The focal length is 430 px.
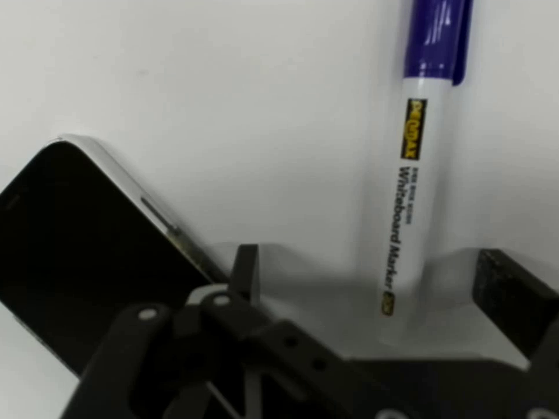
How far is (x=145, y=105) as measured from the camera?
6.18 inches

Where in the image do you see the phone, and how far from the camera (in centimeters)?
[84,250], 16.2 centimeters

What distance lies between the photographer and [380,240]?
0.16 meters

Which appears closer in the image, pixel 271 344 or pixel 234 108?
pixel 271 344

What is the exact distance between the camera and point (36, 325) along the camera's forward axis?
171 millimetres

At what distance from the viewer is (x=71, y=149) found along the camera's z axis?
15.4cm

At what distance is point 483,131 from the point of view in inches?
5.78

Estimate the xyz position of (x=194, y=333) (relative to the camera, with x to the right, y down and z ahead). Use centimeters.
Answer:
(-2.2, 3.2, 11.1)

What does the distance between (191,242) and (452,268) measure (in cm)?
9.9

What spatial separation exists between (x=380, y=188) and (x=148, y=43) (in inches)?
3.83

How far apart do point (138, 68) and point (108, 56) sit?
0.01 m

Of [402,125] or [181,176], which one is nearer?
[402,125]

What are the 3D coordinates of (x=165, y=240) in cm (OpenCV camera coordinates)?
(-4.2, 1.1, 15.8)

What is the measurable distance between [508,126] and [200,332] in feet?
0.40

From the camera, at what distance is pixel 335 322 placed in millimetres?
169

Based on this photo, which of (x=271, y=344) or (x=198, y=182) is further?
(x=198, y=182)

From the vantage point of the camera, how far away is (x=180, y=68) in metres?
0.15

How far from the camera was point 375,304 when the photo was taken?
163mm
